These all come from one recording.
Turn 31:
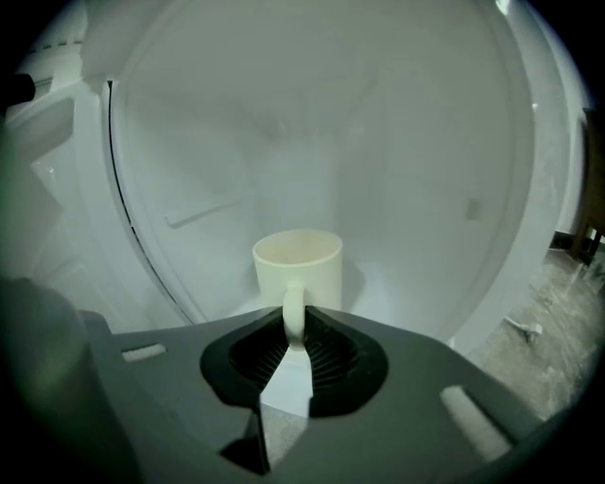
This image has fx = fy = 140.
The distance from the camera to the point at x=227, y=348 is 49 mm.
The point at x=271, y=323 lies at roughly 83 mm from the camera.
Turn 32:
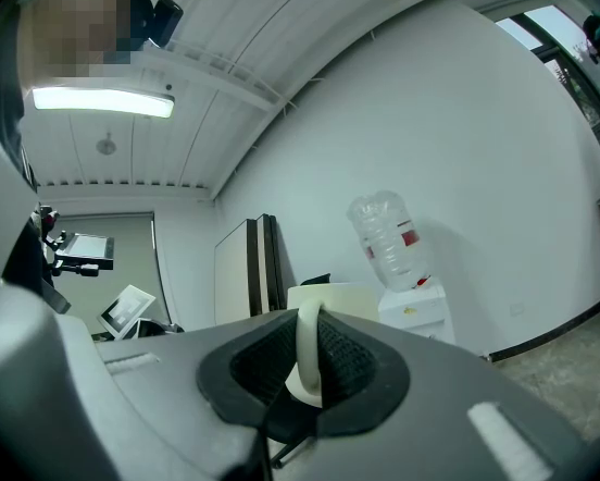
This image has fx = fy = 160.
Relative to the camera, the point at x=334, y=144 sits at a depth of 1153 mm.
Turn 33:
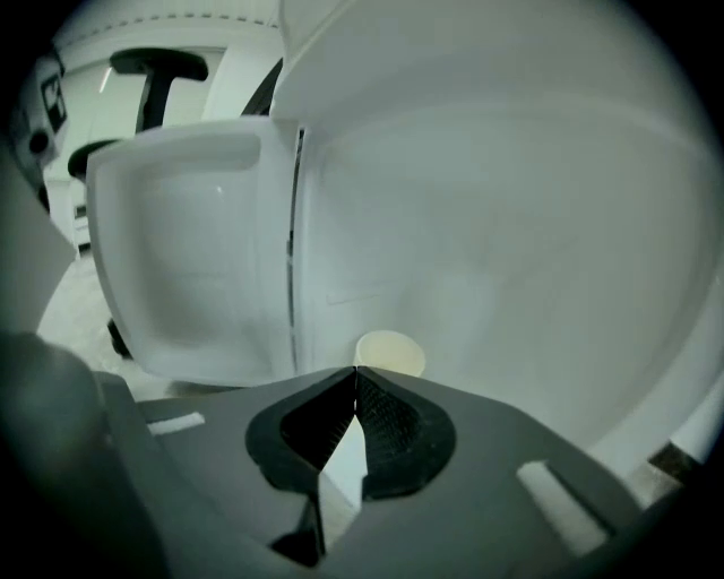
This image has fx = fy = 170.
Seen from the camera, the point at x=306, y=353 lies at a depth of 198 mm.
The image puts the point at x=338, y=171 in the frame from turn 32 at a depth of 1152 mm.
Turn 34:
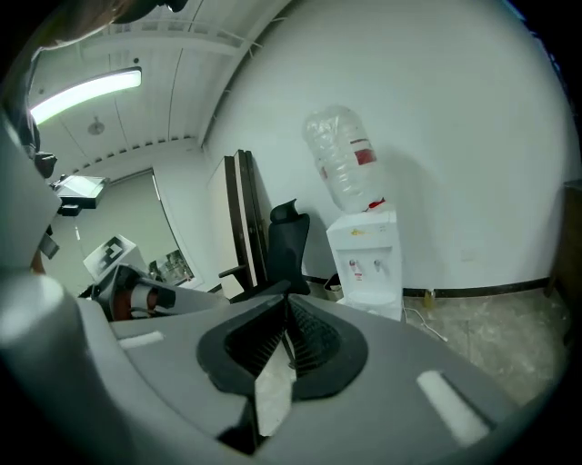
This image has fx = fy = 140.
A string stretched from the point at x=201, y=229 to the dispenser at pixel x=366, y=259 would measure 2437 mm.
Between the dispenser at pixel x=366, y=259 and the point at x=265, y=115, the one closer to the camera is the dispenser at pixel x=366, y=259.
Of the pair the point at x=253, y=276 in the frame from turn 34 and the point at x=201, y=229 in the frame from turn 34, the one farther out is the point at x=201, y=229 in the frame from turn 34.
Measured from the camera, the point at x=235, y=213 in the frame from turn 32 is 2187 mm away.
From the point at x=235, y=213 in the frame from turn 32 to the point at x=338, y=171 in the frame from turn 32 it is 1584 mm.
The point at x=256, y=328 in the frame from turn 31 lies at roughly 69 mm from the camera.
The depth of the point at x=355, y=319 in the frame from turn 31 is 83 mm.
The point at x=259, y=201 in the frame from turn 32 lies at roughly 1811 mm from the camera.
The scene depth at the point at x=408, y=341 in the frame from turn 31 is 54 mm.
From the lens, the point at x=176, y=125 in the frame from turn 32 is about 1256 mm away.
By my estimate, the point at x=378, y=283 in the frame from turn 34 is 528 mm from the camera.
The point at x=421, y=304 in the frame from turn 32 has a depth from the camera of 501 mm.
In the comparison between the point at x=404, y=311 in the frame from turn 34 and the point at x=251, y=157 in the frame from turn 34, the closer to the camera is the point at x=404, y=311 in the frame from turn 34.
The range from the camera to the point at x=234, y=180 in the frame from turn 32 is 2191 mm.
